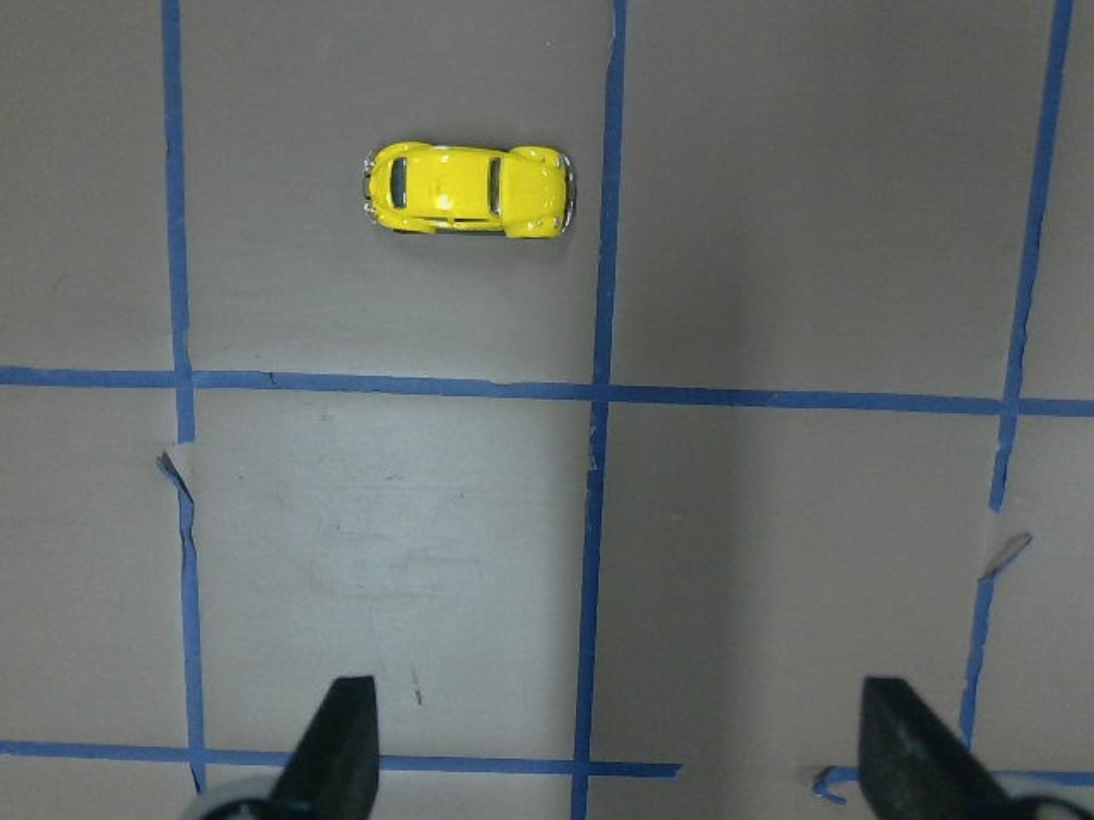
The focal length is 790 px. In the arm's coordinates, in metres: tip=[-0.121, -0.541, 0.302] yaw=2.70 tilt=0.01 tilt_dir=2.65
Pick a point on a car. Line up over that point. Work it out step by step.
Car: pixel (423, 188)
Spot straight below the gripper: (569, 450)
Error right in the picture ≈ -0.075 m
Error up in the picture ≈ 0.147 m
Picture right, in the arm's axes = (cos(yaw), sin(yaw)) = (cos(2.70), sin(2.70)) = (-0.904, 0.427)
Picture up, in the arm's axes = (-sin(yaw), cos(yaw)) = (-0.427, -0.904)
Move = error right * picture right + error up * picture up = -0.075 * (-0.904, 0.427) + 0.147 * (-0.427, -0.904) = (0.005, -0.165) m
Target = tip + move = (-0.121, -0.541) + (0.005, -0.165) = (-0.116, -0.706) m
Distance to move = sqrt(0.005^2 + (-0.165)^2) = 0.165 m
Lined up already (within 0.02 m)? 0.165 >= 0.02, so no
